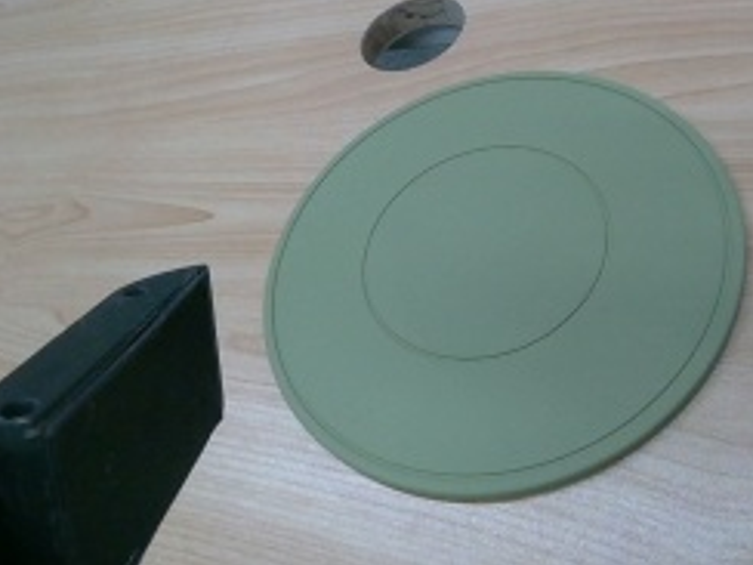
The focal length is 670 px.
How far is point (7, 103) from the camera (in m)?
0.38
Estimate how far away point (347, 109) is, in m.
0.29
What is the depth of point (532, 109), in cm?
24.8
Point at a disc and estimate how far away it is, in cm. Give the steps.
Pixel: (504, 285)
Endpoints: (337, 453), (673, 117)
Size in pixels = √((673 − 337)² + (453 − 117)²) = 475 px
True size ≈ 15.3 cm
Distance = focal length × true size ÷ size in pixels = 670 × 15.3 ÷ 475 = 21.6 cm
